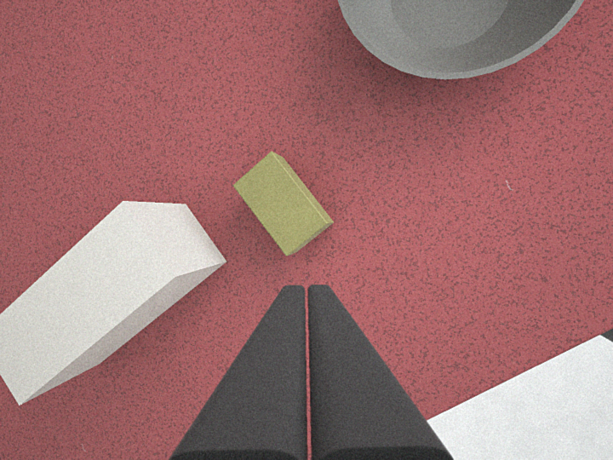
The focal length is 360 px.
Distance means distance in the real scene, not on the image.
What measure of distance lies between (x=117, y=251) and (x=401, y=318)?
167 millimetres

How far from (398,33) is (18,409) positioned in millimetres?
394

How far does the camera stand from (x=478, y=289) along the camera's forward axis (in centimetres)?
21.0

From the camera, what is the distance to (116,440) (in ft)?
0.889

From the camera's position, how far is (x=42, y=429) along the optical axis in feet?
0.938

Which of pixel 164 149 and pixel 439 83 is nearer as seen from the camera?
pixel 439 83

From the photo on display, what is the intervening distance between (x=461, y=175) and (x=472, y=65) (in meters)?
0.058

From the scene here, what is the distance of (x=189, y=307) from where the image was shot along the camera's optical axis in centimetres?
25.2

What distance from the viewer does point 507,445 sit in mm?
911

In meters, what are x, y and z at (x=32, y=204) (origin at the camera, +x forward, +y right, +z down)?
(0.278, -0.212, -0.020)

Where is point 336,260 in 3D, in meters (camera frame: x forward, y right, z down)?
(0.228, 0.019, 0.019)

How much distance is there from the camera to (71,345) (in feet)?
0.662

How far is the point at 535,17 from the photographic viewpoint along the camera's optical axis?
18.3cm

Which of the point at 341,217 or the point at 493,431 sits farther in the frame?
the point at 493,431

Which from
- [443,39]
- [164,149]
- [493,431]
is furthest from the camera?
[493,431]

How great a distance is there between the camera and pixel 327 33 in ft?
0.732

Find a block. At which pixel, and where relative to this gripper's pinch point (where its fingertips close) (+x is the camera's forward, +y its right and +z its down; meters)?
(283, 204), offset (0.103, -0.014, -0.037)

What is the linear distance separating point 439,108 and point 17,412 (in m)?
0.389
